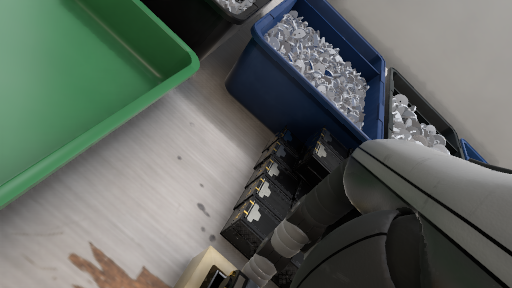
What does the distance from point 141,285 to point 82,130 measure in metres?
0.092

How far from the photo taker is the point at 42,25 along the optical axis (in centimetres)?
22.5

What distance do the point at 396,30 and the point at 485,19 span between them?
15.4cm

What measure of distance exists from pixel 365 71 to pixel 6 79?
1.183ft

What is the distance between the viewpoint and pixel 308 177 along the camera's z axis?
262 mm

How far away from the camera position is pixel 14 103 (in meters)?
0.184

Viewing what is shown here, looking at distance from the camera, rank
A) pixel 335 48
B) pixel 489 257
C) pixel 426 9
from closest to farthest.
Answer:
1. pixel 489 257
2. pixel 335 48
3. pixel 426 9

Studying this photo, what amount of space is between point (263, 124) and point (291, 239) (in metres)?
0.167

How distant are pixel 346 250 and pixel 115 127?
134mm

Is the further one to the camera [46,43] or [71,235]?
[46,43]

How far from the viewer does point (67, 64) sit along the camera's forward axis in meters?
0.220

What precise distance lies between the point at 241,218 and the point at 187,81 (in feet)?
0.441

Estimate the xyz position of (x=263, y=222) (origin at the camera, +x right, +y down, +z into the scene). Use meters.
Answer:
(0.005, 0.049, 0.219)

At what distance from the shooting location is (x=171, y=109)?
10.20 inches

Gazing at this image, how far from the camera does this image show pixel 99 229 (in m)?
0.177

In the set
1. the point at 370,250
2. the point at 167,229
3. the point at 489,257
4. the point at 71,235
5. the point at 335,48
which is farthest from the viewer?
the point at 335,48

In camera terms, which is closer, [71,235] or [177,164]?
[71,235]

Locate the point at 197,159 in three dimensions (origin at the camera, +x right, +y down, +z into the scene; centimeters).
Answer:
(-4.1, 1.1, 24.7)

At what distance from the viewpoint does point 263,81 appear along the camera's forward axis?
0.953ft

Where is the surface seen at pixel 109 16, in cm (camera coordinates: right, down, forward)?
(-10.6, -9.3, 25.5)

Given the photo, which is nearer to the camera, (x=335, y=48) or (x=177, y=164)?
(x=177, y=164)

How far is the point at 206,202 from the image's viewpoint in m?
0.230

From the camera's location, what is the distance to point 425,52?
2.356 ft
